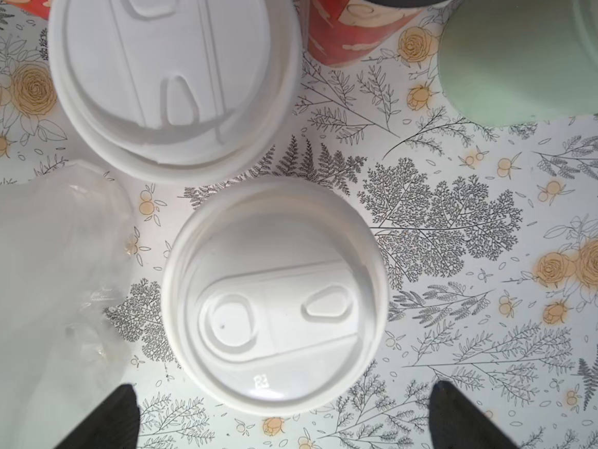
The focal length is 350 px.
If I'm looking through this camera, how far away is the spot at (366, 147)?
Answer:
0.297 meters.
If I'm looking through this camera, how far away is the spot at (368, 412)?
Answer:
0.339 meters.
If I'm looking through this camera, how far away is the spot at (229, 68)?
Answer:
0.110 meters.
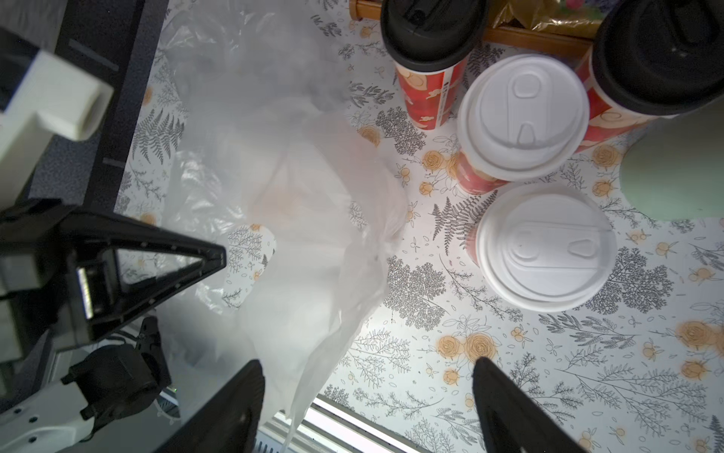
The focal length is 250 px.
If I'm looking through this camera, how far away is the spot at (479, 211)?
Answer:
0.356 meters.
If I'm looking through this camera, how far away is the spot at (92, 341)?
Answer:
0.134 meters.
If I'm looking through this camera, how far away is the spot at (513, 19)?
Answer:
0.324 meters.
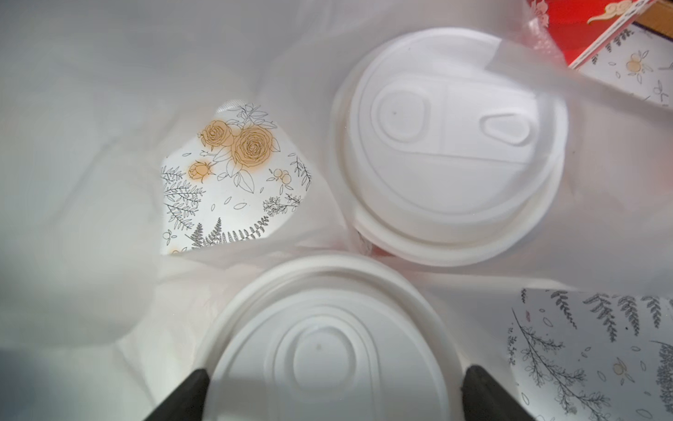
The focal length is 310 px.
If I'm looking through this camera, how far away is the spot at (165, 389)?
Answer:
0.261 meters.
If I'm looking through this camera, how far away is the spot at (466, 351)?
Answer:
0.258 meters.
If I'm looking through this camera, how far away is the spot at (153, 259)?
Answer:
0.287 meters.
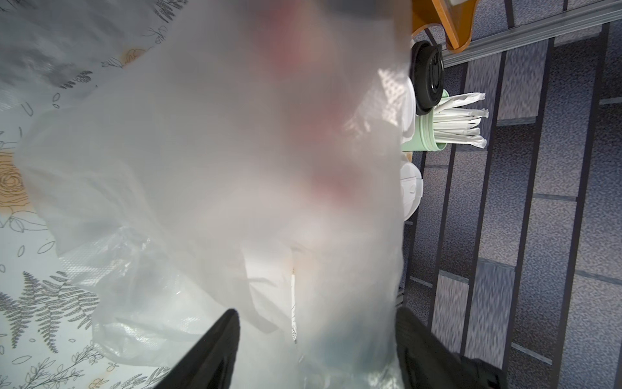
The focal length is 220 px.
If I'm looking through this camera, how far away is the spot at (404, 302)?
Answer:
0.746 meters.
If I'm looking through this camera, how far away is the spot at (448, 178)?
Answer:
0.683 meters.
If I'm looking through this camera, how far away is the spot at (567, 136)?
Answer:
0.509 meters.
